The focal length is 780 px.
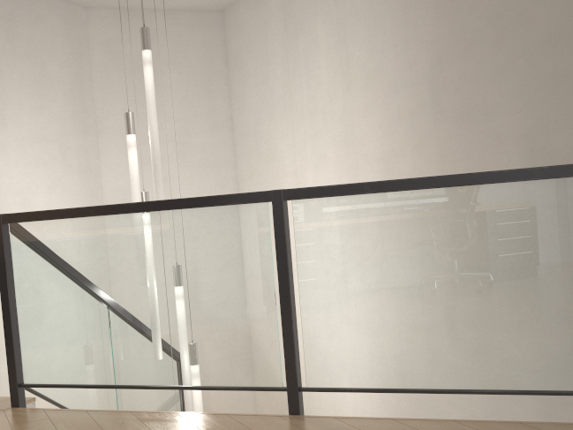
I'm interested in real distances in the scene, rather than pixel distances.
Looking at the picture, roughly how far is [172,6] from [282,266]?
158 inches

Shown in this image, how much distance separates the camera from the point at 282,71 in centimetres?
606

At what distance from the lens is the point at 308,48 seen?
5.65m

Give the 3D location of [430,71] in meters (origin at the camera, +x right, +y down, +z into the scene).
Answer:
(0.79, -0.79, 4.37)

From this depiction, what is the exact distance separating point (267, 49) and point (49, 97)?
5.74 ft

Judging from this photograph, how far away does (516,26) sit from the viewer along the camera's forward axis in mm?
3745

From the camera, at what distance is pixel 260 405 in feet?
23.0

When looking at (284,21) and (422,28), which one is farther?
(284,21)

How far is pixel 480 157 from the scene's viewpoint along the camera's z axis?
404 cm

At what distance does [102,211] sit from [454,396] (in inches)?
86.4

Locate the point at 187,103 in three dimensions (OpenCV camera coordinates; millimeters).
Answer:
(-873, -980, 6916)

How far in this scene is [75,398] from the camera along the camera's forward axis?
4.45 meters

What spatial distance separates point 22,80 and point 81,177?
945 millimetres

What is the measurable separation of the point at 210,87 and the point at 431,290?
13.9 feet

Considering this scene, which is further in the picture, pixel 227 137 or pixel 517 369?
pixel 227 137

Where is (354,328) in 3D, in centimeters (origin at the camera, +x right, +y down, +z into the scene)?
(29, 49, 336)

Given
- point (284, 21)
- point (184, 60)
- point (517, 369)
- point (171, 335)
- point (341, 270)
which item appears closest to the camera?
point (517, 369)

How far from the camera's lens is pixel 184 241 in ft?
11.9

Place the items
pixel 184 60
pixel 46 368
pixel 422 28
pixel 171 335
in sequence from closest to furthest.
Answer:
pixel 171 335, pixel 46 368, pixel 422 28, pixel 184 60

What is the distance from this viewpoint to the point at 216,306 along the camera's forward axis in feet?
11.8

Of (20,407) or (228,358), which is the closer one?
(228,358)

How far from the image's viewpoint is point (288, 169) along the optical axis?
20.0ft

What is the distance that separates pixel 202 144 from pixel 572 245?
4391 mm
